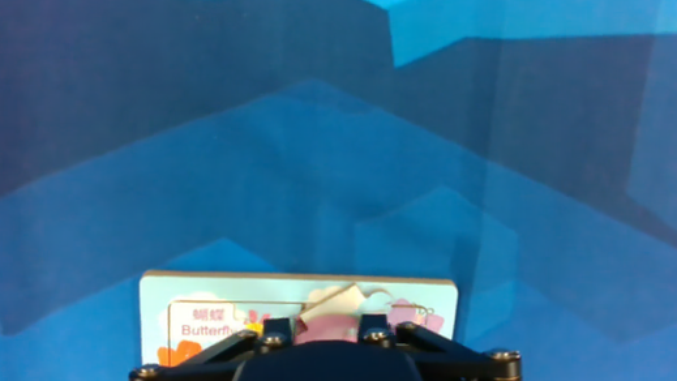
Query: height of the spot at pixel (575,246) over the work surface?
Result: about 0.0 centimeters
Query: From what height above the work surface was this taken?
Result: about 24.8 centimeters
